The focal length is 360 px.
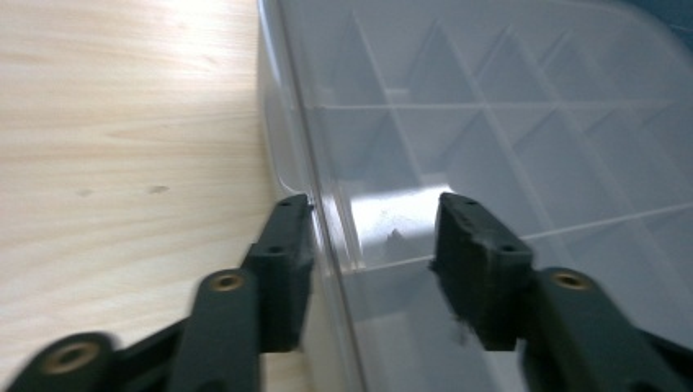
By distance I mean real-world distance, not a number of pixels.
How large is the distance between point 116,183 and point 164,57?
94 millimetres

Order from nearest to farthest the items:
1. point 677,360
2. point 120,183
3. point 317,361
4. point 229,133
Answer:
1. point 677,360
2. point 317,361
3. point 120,183
4. point 229,133

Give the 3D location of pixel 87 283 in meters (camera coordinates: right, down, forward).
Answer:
(-0.117, 0.039, 0.159)

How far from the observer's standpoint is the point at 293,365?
0.168 m

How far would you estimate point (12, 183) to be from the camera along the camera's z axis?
0.551ft

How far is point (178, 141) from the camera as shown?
0.667ft

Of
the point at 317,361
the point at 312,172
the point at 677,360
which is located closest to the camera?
the point at 677,360

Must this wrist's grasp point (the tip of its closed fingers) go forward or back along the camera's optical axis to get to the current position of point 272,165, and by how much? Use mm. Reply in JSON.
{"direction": "forward", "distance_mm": 86}

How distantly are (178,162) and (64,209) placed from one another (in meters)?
0.057

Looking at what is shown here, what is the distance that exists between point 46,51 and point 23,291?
5.54 inches

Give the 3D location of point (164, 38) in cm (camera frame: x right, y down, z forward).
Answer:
(-12.1, -10.5, 23.4)

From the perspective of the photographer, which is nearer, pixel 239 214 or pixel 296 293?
pixel 296 293

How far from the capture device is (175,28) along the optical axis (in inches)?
9.49

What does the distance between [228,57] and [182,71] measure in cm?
3.2

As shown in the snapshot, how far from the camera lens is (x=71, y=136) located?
18.6 cm

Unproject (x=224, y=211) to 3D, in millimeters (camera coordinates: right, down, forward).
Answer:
(-66, 8, 192)

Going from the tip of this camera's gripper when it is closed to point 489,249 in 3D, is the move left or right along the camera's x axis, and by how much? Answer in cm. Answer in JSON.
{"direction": "right", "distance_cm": 2.0}

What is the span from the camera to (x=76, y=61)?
0.680 feet

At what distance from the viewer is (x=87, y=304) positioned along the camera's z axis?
0.155 metres

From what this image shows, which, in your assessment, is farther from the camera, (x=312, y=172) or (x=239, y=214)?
(x=239, y=214)

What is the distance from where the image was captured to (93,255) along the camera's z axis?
164 mm

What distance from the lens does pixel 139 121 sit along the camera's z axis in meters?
0.202

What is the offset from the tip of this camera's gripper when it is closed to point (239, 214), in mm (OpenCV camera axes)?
(-68, 3, 80)

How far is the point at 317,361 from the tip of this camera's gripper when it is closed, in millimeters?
82

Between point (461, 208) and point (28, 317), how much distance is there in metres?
0.178

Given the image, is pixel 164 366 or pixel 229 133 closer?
pixel 164 366

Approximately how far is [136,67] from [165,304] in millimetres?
148
